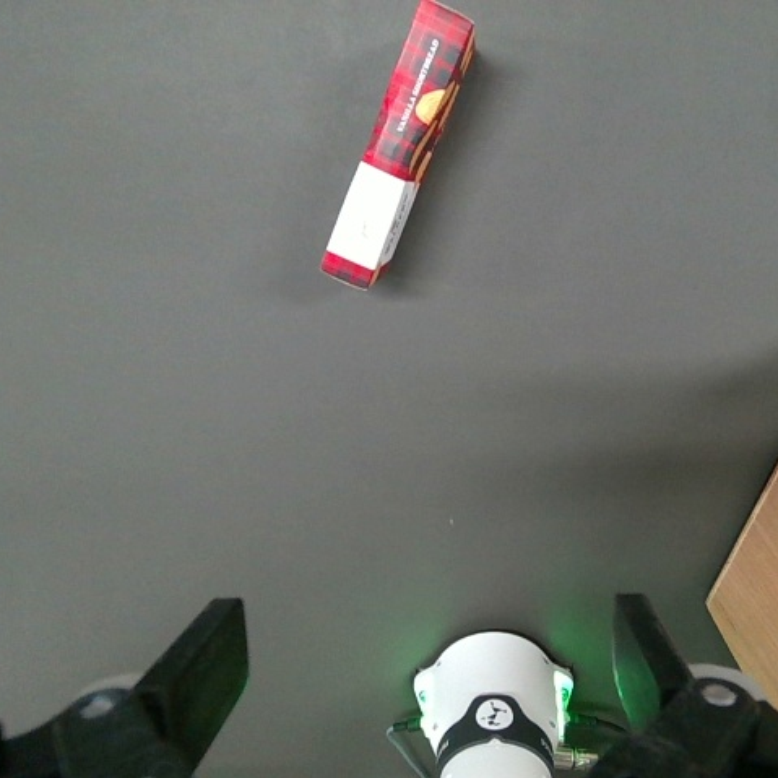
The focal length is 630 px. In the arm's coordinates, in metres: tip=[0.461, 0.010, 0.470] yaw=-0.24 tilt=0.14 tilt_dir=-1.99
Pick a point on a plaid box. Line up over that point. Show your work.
Plaid box: pixel (423, 90)
Going straight down, the gripper lands at: (468, 308)
Offset right in the image ≈ -0.028 m
Offset up in the image ≈ 0.177 m
Image right, in the arm's axes = (cos(yaw), sin(yaw)) = (cos(-0.24), sin(-0.24)) = (0.971, -0.238)
Image up, in the arm's axes = (-sin(yaw), cos(yaw)) = (0.238, 0.971)
Move = offset right × image right + offset up × image up = -0.028 × (0.971, -0.238) + 0.177 × (0.238, 0.971) = (0.015, 0.179) m
Goal = tip + move = (0.461, 0.010) + (0.015, 0.179) = (0.476, 0.189) m
Distance to move = √(0.015² + 0.179²) = 0.180 m
Already lined up (within 0.02 m)? 0.180 ≥ 0.02, so no
